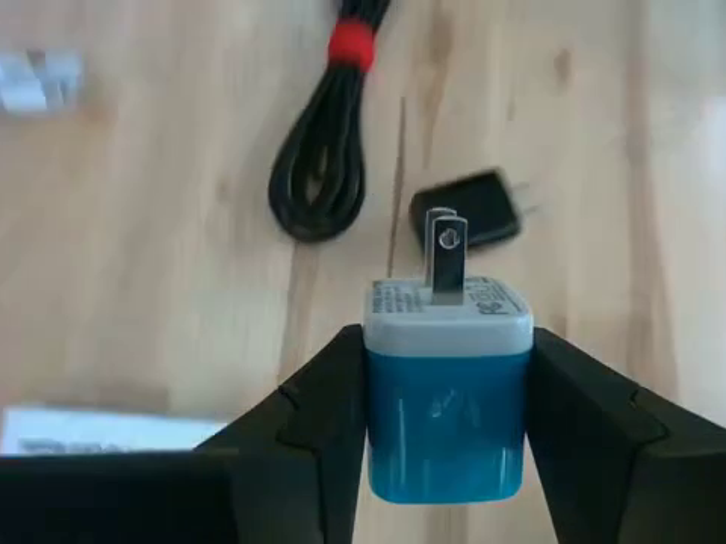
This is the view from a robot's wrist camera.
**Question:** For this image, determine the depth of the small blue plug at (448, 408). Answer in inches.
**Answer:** Roughly 3.4 in.

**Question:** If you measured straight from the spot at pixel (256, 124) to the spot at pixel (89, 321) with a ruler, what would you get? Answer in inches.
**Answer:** I'd say 4.4 in.

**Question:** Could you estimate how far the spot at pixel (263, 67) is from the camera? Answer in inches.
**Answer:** Approximately 9.4 in.

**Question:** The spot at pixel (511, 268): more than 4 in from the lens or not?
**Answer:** yes

